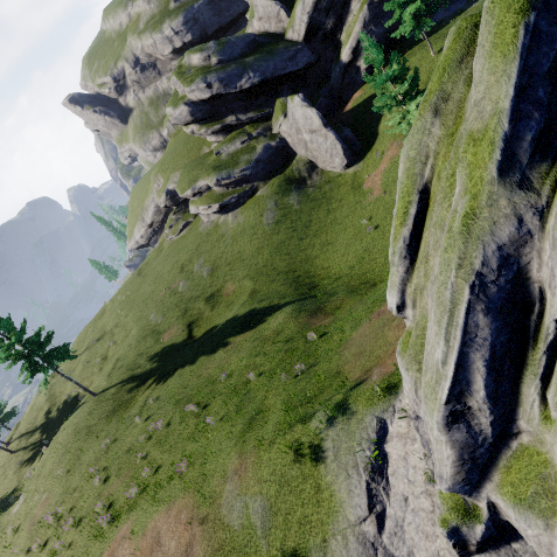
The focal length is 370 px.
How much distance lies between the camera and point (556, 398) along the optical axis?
295 inches

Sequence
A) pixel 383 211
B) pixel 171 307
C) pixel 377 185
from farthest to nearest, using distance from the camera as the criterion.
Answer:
1. pixel 171 307
2. pixel 377 185
3. pixel 383 211

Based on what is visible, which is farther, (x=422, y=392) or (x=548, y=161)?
(x=422, y=392)

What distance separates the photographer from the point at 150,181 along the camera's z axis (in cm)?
5884

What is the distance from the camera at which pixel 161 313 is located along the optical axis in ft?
134

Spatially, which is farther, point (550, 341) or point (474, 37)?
point (474, 37)

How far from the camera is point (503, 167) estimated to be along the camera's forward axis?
672 cm

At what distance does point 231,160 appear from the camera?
1713 inches

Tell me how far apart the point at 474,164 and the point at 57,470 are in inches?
1422

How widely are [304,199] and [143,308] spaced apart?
23.3 m

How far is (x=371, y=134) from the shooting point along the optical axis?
122 ft

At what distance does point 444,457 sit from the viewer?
8.82 m

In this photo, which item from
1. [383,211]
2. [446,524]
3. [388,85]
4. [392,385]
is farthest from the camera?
[383,211]

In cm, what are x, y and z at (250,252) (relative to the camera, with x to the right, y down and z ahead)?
(-307, -285, 3919)

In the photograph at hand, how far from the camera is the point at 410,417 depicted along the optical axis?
12.6 meters

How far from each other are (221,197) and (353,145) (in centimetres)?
1620

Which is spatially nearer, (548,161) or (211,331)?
(548,161)

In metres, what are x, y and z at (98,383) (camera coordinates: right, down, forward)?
(-18.70, 10.72, 38.46)

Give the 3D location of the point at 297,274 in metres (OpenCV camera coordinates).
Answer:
(1.58, -0.45, 33.94)

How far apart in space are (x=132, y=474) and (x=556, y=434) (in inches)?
929

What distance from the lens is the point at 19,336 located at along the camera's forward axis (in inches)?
1209

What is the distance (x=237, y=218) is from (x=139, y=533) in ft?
103

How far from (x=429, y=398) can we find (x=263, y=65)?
4039 cm
